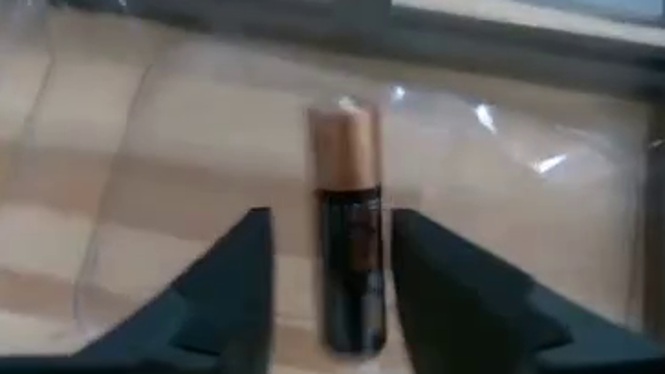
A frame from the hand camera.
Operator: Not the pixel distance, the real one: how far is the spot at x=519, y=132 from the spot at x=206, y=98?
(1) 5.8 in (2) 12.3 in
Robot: 1
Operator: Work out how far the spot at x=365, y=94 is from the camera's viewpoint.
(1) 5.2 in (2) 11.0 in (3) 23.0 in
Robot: 2
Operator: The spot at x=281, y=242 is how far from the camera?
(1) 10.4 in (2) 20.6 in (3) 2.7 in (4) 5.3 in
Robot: 1
